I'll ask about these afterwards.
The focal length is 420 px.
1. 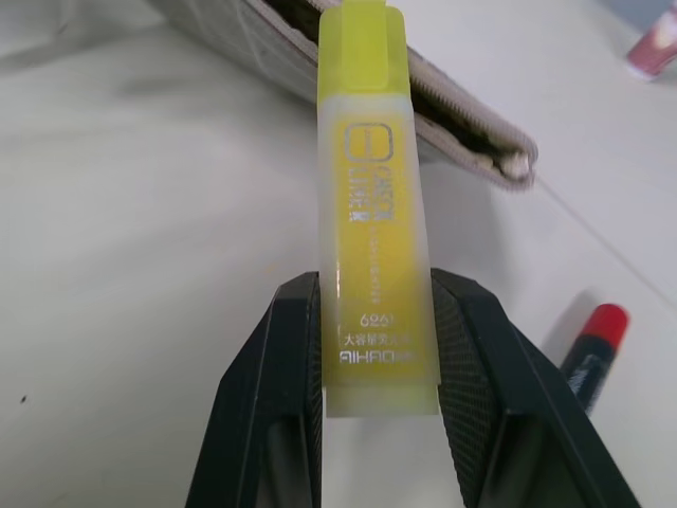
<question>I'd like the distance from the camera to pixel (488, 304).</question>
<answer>7.5 centimetres</answer>
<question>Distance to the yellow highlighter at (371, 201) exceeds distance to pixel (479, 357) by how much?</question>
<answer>3.0 centimetres</answer>
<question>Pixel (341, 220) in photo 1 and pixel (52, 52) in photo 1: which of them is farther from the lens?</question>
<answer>pixel (52, 52) in photo 1</answer>
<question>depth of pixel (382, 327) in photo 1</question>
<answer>8.4 centimetres</answer>
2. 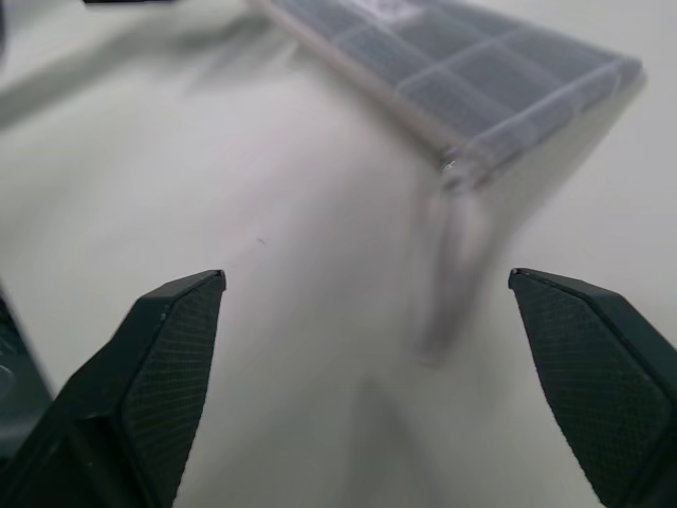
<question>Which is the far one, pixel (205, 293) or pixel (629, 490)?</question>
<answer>pixel (205, 293)</answer>
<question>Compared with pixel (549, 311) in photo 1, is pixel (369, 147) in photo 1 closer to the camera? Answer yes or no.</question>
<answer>yes</answer>
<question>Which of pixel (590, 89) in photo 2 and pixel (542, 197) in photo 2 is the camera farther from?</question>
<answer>pixel (590, 89) in photo 2</answer>
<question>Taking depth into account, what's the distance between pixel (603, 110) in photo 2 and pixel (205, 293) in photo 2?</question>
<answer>19.0 centimetres</answer>
